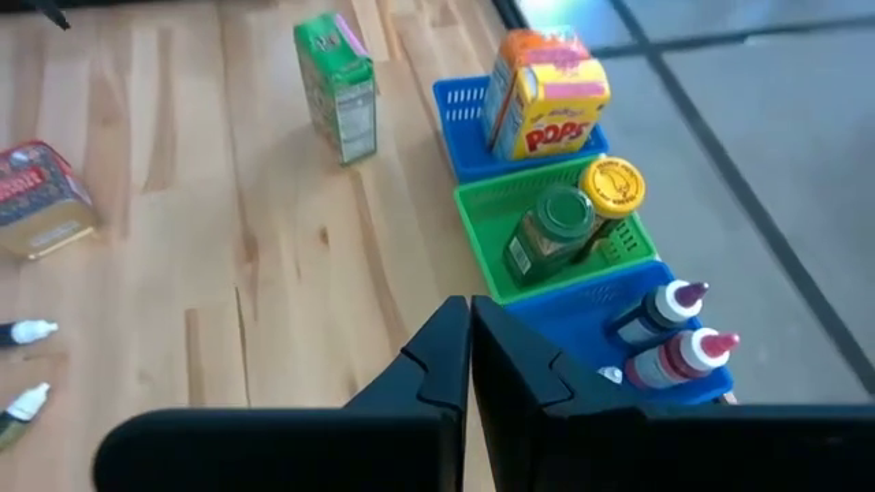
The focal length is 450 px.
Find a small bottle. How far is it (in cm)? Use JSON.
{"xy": [681, 361], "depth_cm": 31.5}
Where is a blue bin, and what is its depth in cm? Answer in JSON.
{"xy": [460, 93], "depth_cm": 46.2}
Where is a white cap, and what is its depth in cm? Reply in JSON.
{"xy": [25, 407], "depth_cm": 32.5}
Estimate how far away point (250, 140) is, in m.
0.466
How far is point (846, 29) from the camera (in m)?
1.994
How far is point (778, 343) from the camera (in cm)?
128.6
